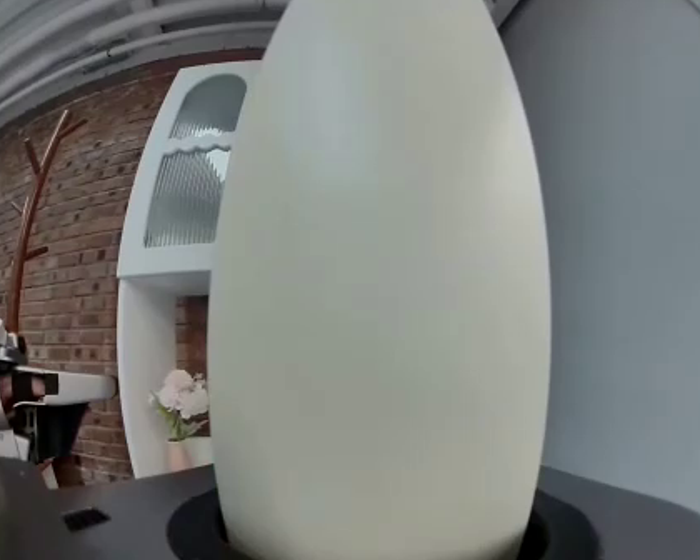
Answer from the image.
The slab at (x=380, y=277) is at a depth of 5.1 centimeters.
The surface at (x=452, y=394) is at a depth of 4.5 centimeters.
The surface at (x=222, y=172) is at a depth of 55.0 centimeters.
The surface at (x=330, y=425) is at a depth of 4.6 centimeters.
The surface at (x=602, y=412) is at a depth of 46.4 centimeters.
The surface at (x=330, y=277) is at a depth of 5.3 centimeters.
